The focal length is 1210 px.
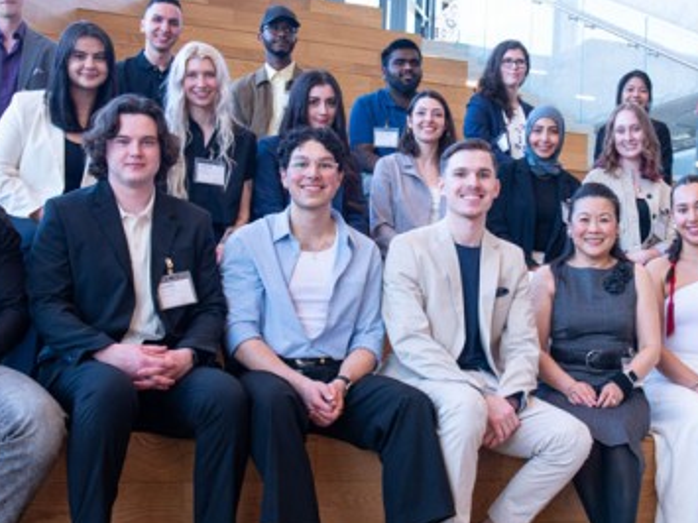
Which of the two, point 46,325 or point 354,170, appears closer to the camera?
point 46,325

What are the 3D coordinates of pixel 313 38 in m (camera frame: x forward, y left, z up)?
(7.34, 0.21, 1.35)

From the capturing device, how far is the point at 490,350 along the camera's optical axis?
3.28 metres

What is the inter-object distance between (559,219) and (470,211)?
112 centimetres

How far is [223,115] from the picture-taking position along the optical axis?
156 inches

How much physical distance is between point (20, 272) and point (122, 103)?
0.50 m

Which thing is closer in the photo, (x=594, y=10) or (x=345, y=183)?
(x=345, y=183)

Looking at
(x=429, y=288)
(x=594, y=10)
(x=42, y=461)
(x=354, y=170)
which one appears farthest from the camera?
(x=594, y=10)

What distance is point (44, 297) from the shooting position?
9.68ft

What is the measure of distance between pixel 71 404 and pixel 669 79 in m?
4.25

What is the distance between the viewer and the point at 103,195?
309 centimetres

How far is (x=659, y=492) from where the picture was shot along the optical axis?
3.34 metres

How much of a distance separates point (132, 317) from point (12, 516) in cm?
58

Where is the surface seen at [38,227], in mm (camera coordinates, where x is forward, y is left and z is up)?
(3156, 796, 89)

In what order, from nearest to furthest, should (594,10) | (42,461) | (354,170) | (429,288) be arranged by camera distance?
(42,461), (429,288), (354,170), (594,10)

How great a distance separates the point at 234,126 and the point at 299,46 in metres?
3.24

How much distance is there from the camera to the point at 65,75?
364cm

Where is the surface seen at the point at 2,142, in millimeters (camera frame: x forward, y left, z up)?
(3639, 1021, 352)

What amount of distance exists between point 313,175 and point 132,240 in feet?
1.63

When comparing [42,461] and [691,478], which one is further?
[691,478]

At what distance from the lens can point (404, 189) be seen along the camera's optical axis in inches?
166

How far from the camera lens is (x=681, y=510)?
3291 mm

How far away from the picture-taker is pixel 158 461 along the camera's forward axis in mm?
2917
